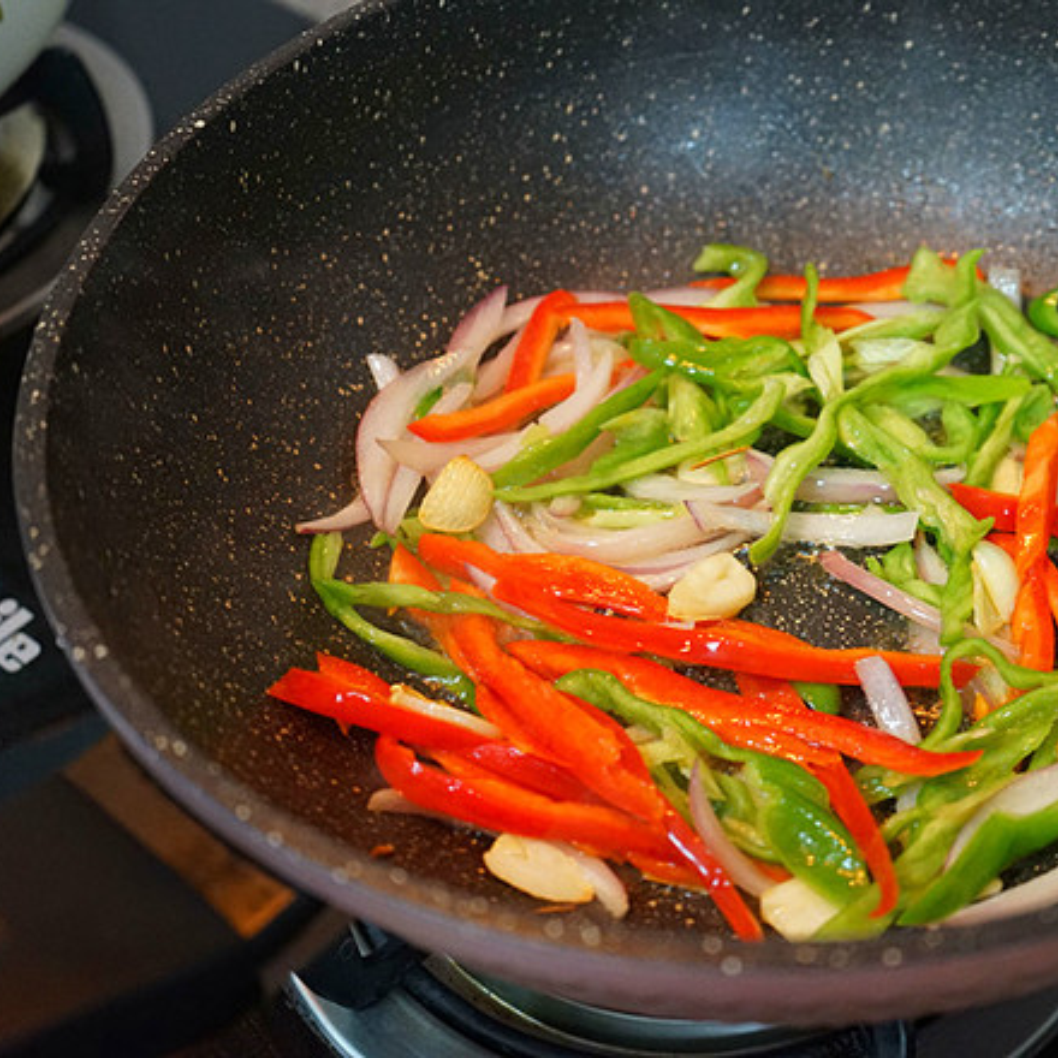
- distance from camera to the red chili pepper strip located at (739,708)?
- 399 mm
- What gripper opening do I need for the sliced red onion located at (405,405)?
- 7 mm
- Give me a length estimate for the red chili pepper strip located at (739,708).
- 87 mm
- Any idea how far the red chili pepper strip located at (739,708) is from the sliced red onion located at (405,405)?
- 101 mm
